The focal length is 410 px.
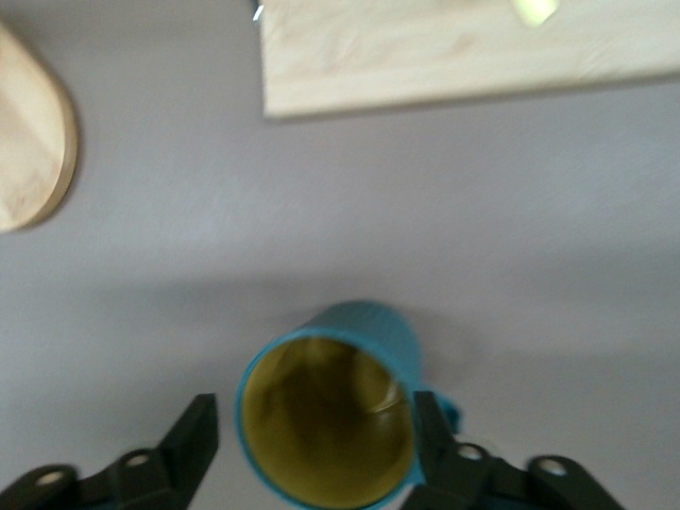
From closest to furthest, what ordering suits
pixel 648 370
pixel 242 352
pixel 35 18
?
pixel 648 370 → pixel 242 352 → pixel 35 18

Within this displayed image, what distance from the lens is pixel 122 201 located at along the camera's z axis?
30.0cm

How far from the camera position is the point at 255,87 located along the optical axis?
0.268 m

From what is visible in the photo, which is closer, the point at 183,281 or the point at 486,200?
the point at 486,200

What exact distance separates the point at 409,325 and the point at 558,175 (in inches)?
4.79

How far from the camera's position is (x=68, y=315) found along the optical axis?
31.9 centimetres

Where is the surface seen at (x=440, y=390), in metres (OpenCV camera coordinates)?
(0.060, 0.083, 0.253)

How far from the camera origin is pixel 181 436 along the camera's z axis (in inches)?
4.82

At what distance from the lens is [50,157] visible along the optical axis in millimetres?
300

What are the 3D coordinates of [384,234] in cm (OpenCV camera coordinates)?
(2.6, -1.4, 25.5)

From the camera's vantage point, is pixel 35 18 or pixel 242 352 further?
pixel 35 18

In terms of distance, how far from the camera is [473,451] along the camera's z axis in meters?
0.110

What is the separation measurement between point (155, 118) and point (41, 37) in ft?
0.386

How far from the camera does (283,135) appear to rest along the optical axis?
0.266 metres

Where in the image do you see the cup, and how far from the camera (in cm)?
(329, 425), 23.3 cm

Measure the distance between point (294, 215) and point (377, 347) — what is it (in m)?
0.125

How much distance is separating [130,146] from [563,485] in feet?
1.038

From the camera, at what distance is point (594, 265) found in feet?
0.756
